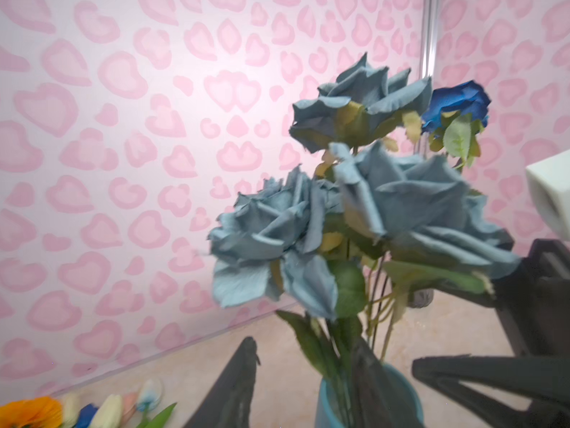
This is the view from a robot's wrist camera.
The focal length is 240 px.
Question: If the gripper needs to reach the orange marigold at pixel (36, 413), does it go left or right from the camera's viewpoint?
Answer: Left.

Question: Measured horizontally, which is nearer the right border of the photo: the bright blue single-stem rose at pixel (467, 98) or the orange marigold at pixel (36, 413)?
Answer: The bright blue single-stem rose.

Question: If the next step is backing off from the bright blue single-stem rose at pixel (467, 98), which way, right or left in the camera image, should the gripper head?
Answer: Left.

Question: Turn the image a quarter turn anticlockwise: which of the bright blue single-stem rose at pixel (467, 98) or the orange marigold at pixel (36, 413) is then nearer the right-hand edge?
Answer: The orange marigold.

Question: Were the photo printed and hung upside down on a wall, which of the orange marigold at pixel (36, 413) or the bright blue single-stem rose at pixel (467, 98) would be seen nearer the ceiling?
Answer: The orange marigold.

